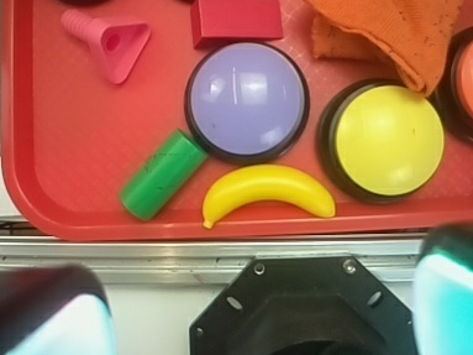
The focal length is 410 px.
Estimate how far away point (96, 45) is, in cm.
26.3
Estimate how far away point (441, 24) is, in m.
0.273
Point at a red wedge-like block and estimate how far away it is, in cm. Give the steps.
Position in the image: (235, 19)
Edge pixels: (191, 21), (281, 14)
Span in the image = √((281 − 191)² + (21 − 14)²) = 90 px
Real span ≈ 6.3 cm
Depth = focal length × real span / span in the image = 410 × 6.3 / 90 = 28.7 cm
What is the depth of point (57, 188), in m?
0.283
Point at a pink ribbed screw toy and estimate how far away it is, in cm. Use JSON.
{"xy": [110, 43], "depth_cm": 27.1}
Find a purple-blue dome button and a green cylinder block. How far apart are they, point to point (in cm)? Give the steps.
Purple-blue dome button: pixel (247, 100), depth ≈ 25.5 cm
Green cylinder block: pixel (164, 173), depth ≈ 26.1 cm
Gap across the image ≈ 7.0 cm
Depth gap = 26.1 − 25.5 = 0.6 cm
Distance = √(gap across the image² + depth gap²) = √(7.0² + 0.6²) = 7.0 cm
